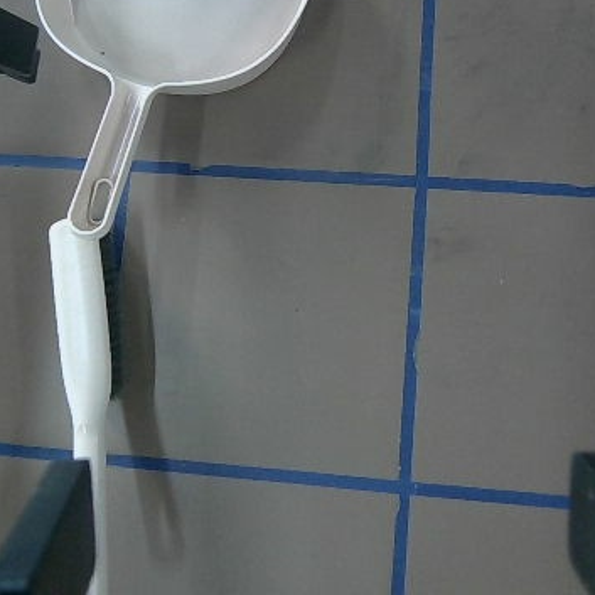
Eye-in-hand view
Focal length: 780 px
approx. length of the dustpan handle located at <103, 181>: 5 inches
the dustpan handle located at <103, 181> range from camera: 23 inches
